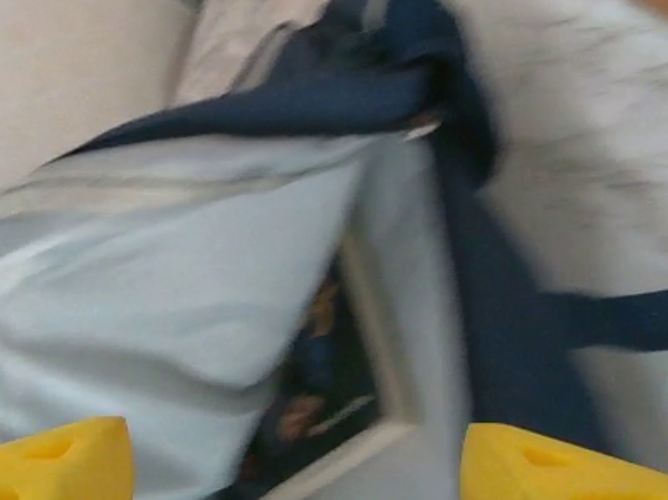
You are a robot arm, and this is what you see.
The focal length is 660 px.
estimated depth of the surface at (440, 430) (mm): 313
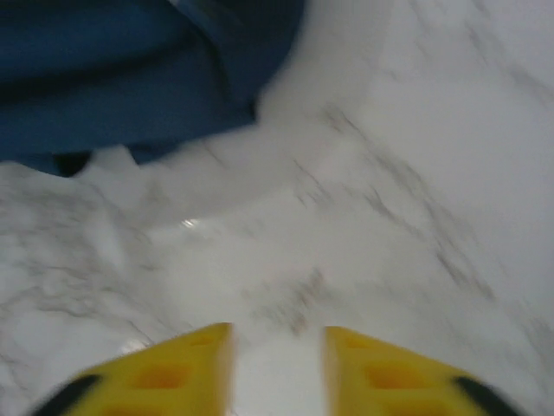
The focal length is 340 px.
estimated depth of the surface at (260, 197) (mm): 186
